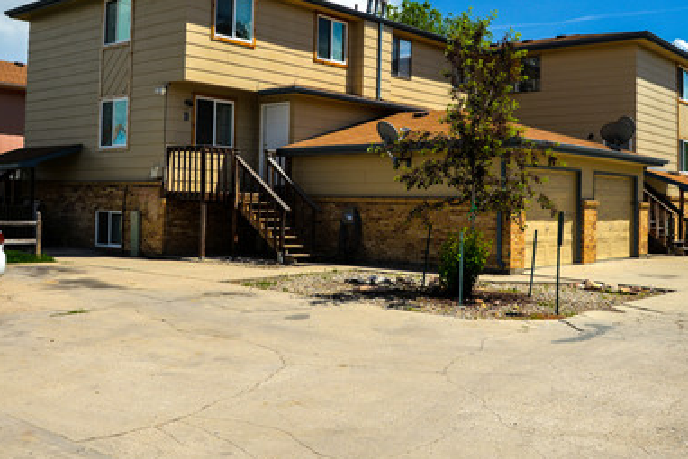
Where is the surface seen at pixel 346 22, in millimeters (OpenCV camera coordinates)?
(88, -6683, 23356)

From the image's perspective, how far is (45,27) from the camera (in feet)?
78.0

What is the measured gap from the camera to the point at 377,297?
12948 mm

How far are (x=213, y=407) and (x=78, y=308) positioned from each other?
18.2 feet

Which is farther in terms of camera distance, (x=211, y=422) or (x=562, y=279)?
(x=562, y=279)

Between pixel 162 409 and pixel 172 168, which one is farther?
pixel 172 168

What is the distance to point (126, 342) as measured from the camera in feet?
29.9

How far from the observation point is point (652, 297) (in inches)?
536

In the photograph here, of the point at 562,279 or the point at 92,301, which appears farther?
the point at 562,279

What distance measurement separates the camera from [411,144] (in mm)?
12961

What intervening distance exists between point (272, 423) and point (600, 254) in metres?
17.1

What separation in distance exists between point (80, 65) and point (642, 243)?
60.3 ft

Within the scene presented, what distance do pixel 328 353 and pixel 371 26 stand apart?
17066 millimetres

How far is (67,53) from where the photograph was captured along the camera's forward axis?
23.1m

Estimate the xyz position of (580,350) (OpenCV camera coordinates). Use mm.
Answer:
(2881, 1458, 9005)

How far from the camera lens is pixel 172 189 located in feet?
62.1

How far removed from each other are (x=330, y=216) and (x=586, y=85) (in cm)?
1268

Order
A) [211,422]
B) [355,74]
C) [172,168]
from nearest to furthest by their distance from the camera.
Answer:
[211,422], [172,168], [355,74]

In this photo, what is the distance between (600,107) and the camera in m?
26.4

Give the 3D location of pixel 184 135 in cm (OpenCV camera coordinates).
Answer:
(-429, -254, 1993)

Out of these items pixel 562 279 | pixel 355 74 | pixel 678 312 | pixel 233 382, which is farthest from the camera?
pixel 355 74

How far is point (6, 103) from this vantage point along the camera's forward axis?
32.1 m

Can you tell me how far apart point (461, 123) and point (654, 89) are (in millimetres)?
17377
